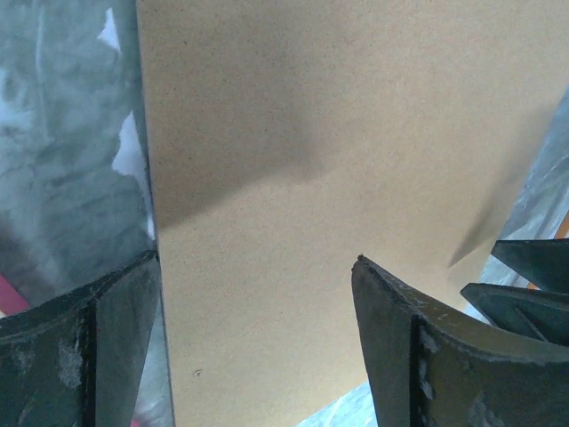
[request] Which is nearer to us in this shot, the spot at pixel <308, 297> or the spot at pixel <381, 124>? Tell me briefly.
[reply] The spot at pixel <381, 124>, I think.
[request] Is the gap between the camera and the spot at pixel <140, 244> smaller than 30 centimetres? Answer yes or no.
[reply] Yes.
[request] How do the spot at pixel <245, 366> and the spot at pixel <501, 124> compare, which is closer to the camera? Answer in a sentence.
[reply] The spot at pixel <245, 366> is closer to the camera.
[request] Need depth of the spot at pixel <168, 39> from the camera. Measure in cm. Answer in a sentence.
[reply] I'd estimate 11.5 centimetres.
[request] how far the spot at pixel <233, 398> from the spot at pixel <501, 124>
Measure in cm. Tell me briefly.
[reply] About 24.8 centimetres apart.
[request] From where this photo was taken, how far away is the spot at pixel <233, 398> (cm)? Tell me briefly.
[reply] 22.9 centimetres.
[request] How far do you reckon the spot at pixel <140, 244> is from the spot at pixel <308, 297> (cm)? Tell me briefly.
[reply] Just about 11.2 centimetres.
